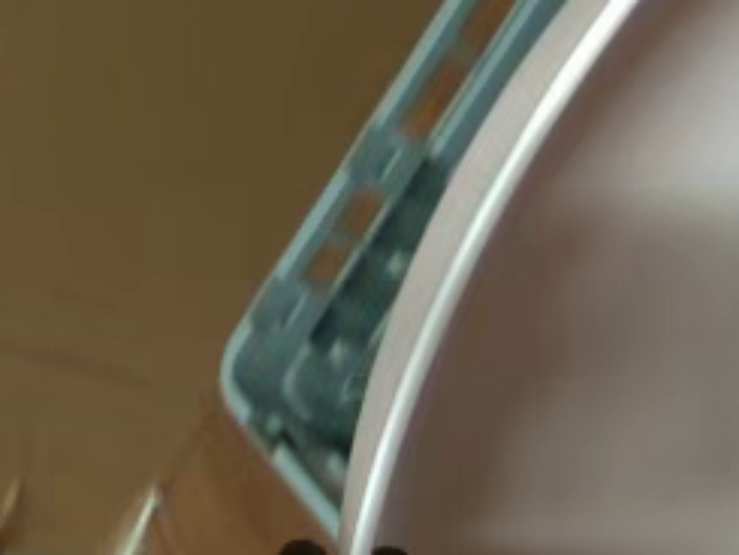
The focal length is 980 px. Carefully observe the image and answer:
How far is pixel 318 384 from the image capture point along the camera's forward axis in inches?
21.09

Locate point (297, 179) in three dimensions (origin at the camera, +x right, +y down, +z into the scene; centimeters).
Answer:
(-4.5, -6.1, 61.1)

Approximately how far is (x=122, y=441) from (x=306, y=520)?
0.134 meters

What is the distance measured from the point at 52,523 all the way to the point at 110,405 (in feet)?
0.297

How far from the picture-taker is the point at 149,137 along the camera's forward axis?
1.750ft

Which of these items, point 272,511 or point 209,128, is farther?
point 272,511

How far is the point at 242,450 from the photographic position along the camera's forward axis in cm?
64.0

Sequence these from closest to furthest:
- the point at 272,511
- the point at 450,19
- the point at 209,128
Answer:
the point at 450,19 → the point at 209,128 → the point at 272,511

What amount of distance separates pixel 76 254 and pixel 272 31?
16.6 centimetres

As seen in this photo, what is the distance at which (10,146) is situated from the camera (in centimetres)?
48.7

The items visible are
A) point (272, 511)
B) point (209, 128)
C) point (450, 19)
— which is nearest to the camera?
point (450, 19)

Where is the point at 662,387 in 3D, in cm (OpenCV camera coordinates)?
(4.0, 1.5, 13.5)

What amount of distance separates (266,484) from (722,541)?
496 millimetres

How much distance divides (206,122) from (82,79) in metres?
0.080

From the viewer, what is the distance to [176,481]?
672 millimetres

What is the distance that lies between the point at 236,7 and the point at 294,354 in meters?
0.190

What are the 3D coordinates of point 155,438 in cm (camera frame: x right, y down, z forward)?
(-14.2, 10.7, 65.0)

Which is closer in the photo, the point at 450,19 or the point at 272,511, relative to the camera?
the point at 450,19

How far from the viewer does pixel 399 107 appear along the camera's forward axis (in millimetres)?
503

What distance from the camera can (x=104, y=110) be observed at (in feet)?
1.669

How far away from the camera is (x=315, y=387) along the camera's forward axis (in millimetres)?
535

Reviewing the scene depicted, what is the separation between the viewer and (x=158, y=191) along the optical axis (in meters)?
0.556
